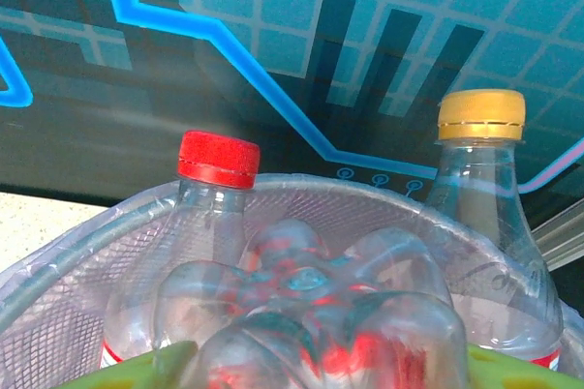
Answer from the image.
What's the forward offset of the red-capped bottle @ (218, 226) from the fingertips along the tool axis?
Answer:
Approximately 6.6 cm.
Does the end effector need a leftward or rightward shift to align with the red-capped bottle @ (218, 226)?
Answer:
For the red-capped bottle @ (218, 226), it's left.
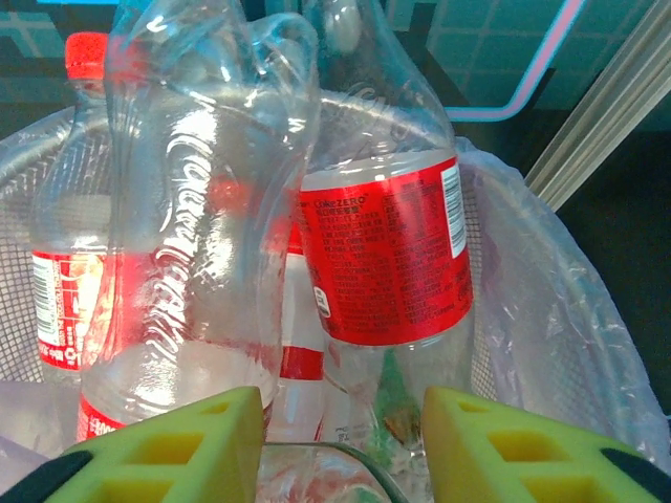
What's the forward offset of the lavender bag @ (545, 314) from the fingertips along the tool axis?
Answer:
Approximately 6.9 cm.
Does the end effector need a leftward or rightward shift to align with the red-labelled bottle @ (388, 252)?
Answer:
For the red-labelled bottle @ (388, 252), it's right.
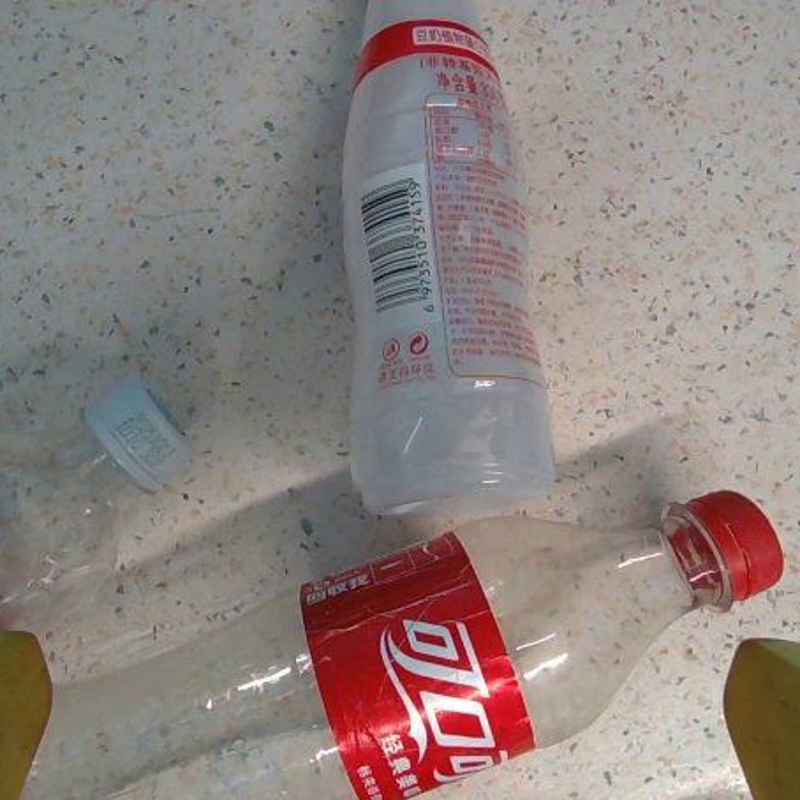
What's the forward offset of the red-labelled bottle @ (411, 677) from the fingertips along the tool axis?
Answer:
Approximately 4.8 cm.
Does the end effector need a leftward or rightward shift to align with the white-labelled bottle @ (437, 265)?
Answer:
For the white-labelled bottle @ (437, 265), it's right.
